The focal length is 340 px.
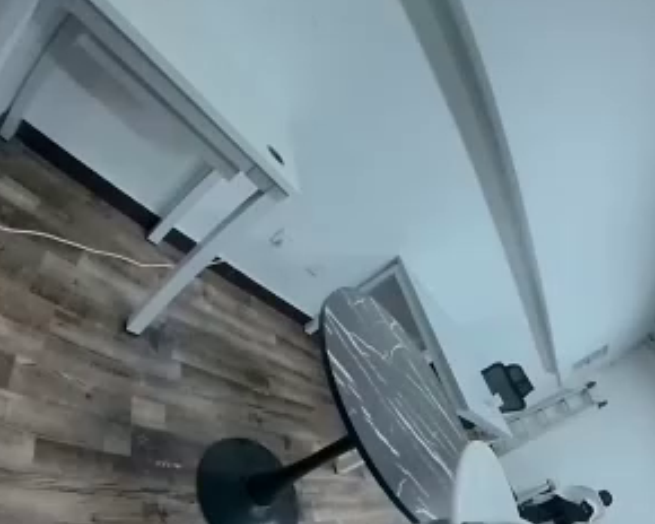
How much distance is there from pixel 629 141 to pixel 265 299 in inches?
87.63

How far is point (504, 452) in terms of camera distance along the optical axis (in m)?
3.891

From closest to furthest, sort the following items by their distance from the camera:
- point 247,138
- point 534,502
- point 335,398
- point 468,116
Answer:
point 335,398, point 247,138, point 468,116, point 534,502

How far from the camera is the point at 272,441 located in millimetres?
1337

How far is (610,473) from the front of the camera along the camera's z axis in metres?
2.760

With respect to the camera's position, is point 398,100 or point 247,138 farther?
point 398,100

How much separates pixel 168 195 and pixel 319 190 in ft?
2.087

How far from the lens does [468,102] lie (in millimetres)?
1423

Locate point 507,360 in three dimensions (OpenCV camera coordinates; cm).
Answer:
(182.9, 97.1, 310.0)

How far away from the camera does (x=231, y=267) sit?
5.969 feet

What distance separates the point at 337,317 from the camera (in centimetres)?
79.7

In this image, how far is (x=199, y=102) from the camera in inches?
32.81

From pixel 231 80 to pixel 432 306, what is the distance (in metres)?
1.451

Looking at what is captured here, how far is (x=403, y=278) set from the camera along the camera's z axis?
6.068ft

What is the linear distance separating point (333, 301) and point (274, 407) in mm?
895

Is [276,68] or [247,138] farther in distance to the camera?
[276,68]

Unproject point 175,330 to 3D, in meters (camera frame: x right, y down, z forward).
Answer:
(-0.598, 0.238, 1.362)

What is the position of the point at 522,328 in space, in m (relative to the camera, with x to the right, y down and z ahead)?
(1.773, 0.553, 2.764)

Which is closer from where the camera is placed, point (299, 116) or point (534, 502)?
point (299, 116)

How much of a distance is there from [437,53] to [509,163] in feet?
2.079

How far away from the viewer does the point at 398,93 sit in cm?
138.5

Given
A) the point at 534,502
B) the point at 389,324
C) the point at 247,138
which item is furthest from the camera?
the point at 534,502

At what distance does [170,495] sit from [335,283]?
135.6 centimetres
